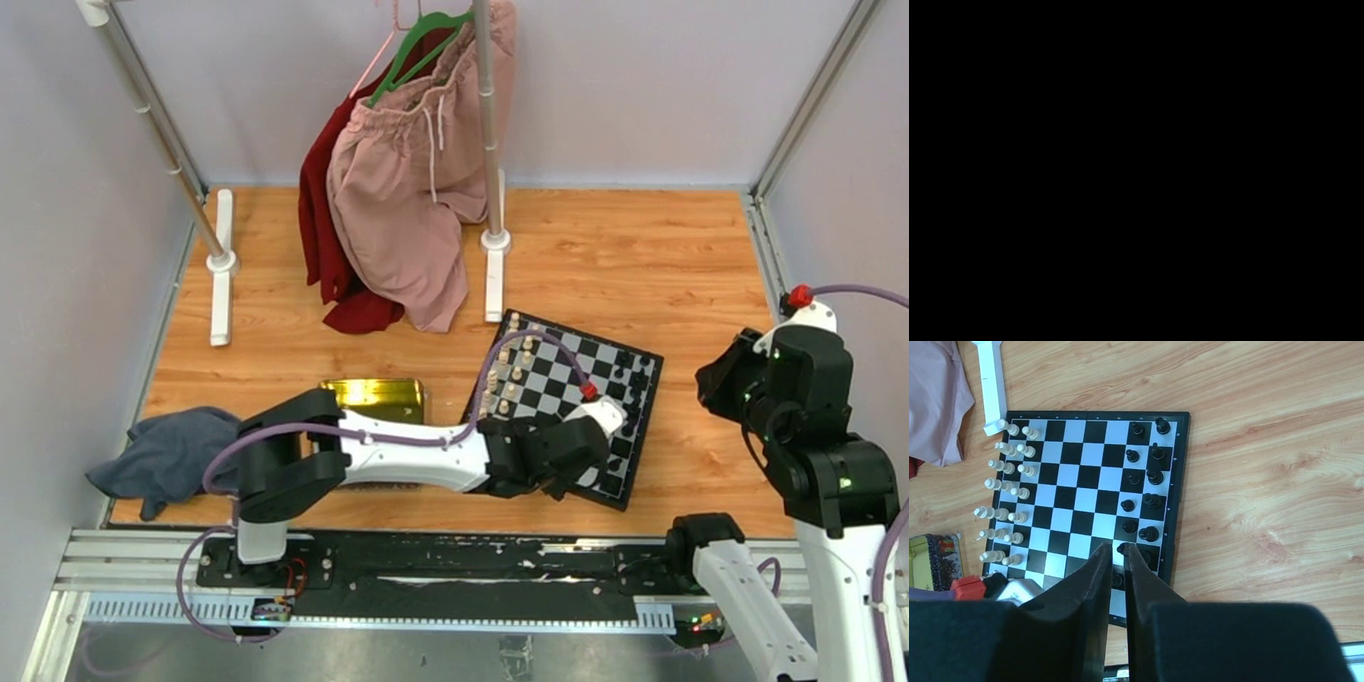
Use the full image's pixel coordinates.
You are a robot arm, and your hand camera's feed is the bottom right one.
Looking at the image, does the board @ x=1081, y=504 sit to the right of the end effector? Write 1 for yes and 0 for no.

0

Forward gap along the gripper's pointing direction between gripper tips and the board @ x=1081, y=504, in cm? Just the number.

19.4

